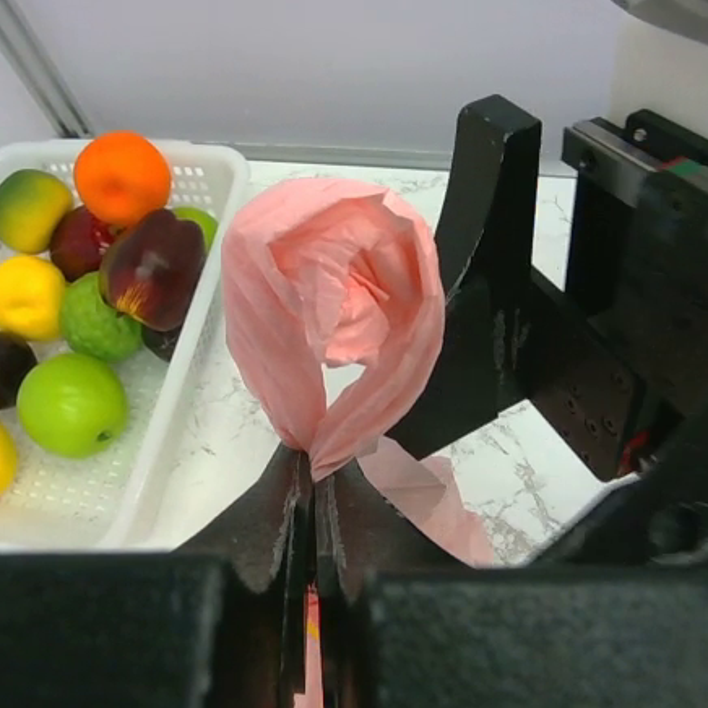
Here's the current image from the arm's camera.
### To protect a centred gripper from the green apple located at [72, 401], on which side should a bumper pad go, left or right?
left

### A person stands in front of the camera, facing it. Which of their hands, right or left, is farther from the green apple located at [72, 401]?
left

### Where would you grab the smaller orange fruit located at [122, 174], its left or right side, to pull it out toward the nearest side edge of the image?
left

